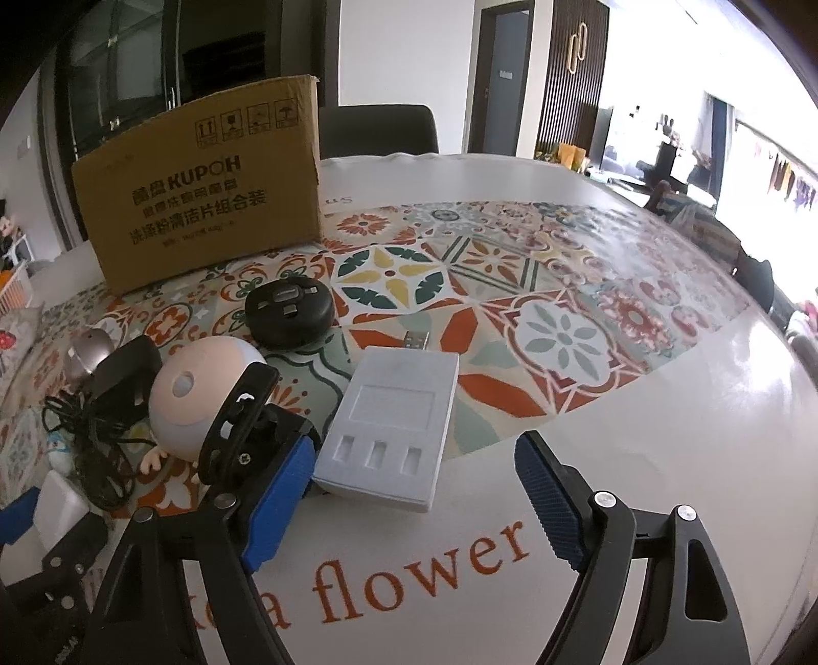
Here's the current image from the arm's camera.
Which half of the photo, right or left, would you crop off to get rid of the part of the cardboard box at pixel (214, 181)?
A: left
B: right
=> A
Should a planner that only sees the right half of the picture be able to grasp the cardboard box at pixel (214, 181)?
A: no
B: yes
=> A
